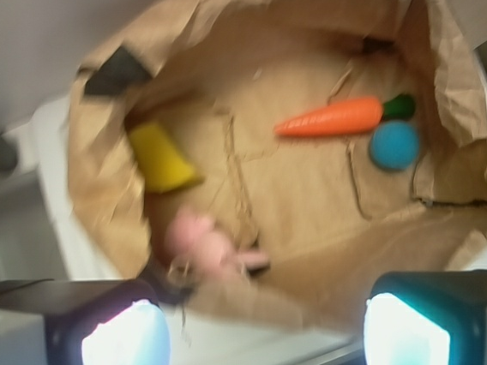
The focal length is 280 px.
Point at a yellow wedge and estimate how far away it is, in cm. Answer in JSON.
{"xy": [161, 158], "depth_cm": 23.1}
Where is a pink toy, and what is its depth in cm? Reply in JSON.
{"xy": [204, 240], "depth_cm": 20.2}
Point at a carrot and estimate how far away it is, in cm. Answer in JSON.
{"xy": [332, 118], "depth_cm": 24.1}
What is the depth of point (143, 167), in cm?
23.0
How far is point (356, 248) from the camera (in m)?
0.238
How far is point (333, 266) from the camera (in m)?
0.228
